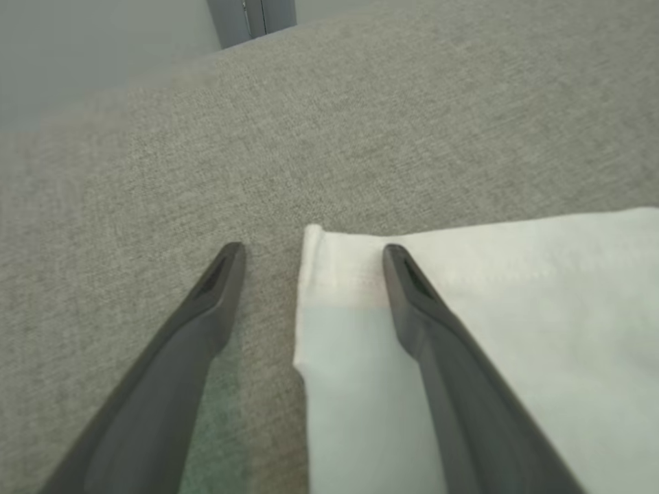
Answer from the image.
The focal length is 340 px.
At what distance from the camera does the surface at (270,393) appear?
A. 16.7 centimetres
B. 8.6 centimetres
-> B.
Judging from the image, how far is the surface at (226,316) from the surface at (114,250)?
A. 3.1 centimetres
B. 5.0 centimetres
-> B.
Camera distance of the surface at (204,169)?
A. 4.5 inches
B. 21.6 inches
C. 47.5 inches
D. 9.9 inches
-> A.
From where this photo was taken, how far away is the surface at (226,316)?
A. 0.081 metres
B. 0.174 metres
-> A.
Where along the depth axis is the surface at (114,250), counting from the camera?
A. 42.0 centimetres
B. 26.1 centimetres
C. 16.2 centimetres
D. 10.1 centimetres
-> D.
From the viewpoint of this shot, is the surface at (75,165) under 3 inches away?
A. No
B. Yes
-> A.
